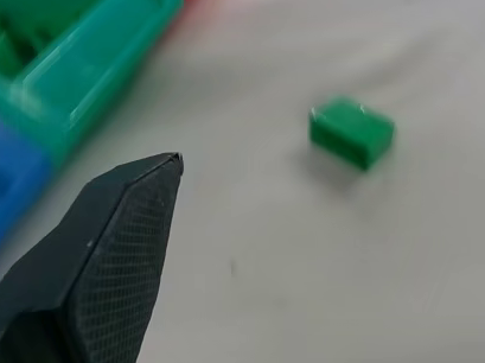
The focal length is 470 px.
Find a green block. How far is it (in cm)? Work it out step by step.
Pixel: (345, 128)
Edge pixels: (312, 110), (387, 150)
Span in the image = √((387 - 312)² + (150 - 110)²) = 85 px
Real span ≈ 3.7 cm
Depth = focal length × real span / span in the image = 470 × 3.7 / 85 = 20.5 cm
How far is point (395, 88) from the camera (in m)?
0.240
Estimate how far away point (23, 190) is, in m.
0.155
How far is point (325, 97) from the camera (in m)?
0.235
